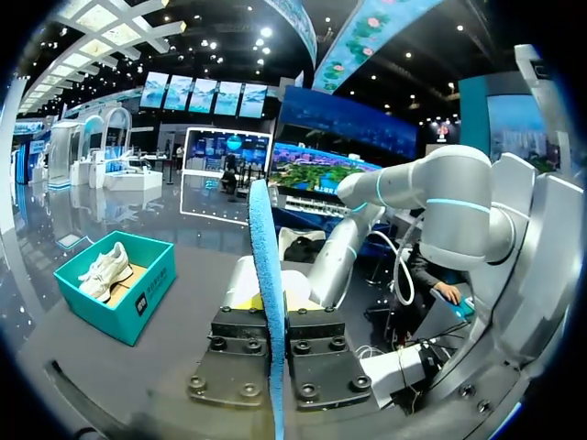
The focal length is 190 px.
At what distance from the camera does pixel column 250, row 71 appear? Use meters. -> 4.835 meters
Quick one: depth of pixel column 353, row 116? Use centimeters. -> 202.1 centimeters
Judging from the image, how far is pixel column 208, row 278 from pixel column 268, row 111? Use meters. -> 5.939 meters
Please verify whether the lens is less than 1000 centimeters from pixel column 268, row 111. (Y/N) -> Y
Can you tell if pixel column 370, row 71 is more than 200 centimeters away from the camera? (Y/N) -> Y
